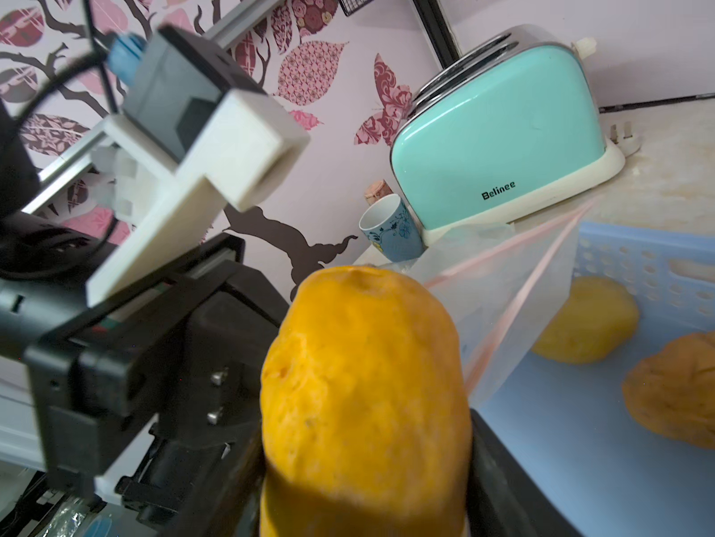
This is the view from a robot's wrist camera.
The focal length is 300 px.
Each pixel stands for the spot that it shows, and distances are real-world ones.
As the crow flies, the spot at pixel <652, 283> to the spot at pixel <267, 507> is 0.306 m.
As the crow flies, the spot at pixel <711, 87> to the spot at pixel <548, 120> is 0.260 m.
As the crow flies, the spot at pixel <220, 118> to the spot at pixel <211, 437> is 0.120 m.
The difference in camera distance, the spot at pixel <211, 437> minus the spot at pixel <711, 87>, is -0.240 m.
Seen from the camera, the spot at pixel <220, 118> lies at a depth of 0.087 m.
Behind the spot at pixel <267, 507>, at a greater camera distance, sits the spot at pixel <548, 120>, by 0.260 m.
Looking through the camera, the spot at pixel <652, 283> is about 0.233 m away.
